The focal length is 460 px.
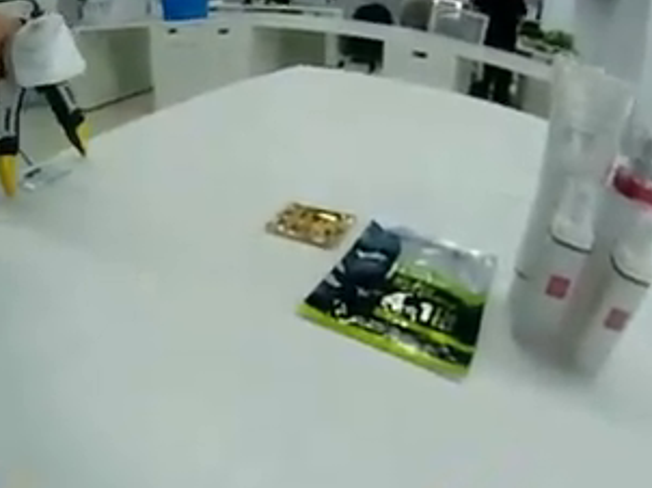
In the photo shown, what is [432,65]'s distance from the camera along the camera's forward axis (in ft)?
7.150

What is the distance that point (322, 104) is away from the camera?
769 mm

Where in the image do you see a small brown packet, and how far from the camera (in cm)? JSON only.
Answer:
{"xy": [309, 223], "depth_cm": 40.0}

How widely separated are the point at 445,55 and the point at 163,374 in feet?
7.487

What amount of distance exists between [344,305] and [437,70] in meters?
2.174

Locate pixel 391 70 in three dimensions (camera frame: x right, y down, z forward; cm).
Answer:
(37.2, -90.4, 225.6)

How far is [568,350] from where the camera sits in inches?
10.69

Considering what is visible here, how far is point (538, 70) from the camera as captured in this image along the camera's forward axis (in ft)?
7.682

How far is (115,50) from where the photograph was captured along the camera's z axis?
3283mm

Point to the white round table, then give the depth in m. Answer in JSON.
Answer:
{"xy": [245, 430], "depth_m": 0.213}

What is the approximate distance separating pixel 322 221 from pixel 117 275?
0.181 meters

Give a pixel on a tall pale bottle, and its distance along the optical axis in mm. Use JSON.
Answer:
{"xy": [564, 182], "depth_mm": 260}

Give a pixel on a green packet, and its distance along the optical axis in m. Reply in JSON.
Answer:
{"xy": [400, 296], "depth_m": 0.317}

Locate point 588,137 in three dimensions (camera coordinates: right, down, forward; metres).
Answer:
(0.167, -0.071, 0.248)

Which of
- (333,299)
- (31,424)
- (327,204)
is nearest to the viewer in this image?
(31,424)

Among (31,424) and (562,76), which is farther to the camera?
(562,76)

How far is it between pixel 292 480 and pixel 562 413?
17.4cm

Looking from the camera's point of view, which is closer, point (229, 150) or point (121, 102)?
point (229, 150)

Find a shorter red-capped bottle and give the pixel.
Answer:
(627, 275)

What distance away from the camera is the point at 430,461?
0.210 m

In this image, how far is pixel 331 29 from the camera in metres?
2.457

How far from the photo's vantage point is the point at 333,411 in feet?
0.759
